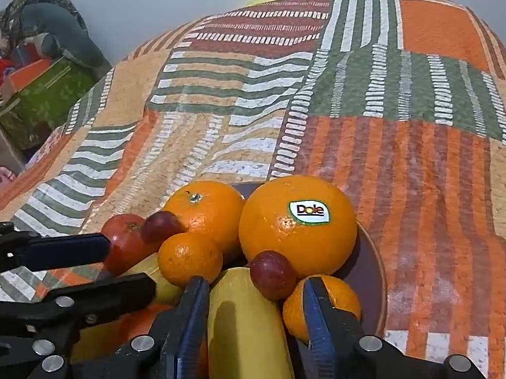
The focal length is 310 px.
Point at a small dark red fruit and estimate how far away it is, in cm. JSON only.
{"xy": [274, 278], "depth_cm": 13.7}
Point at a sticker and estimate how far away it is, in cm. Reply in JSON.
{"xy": [310, 211], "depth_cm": 14.9}
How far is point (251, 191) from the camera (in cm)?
23.2
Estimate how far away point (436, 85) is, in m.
0.238
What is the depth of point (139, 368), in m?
0.068
